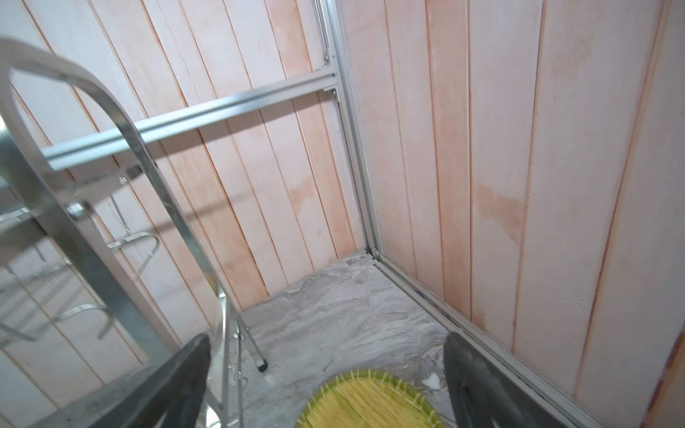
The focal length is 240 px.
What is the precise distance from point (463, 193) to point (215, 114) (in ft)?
1.348

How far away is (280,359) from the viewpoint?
0.395m

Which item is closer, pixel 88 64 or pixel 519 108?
pixel 519 108

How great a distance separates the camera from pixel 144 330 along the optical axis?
148mm

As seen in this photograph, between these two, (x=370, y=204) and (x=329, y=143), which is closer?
(x=329, y=143)

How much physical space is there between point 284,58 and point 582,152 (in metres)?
0.449

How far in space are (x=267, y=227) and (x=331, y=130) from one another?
0.246 metres

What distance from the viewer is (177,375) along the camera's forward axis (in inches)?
2.90

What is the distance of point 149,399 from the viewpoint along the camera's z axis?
6.4 centimetres

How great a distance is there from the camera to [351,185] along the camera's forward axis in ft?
1.900

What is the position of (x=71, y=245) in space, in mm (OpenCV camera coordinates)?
(-128, 17, 121)

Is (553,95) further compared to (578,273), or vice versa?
(578,273)

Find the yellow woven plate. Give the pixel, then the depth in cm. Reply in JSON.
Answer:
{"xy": [370, 400], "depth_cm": 29.7}

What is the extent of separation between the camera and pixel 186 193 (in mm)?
458

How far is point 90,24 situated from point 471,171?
583 mm

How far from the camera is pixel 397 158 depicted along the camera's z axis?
0.442 m

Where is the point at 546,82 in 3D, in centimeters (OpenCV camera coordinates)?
(20.0, -10.8, 21.7)

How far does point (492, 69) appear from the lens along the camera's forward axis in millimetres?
252
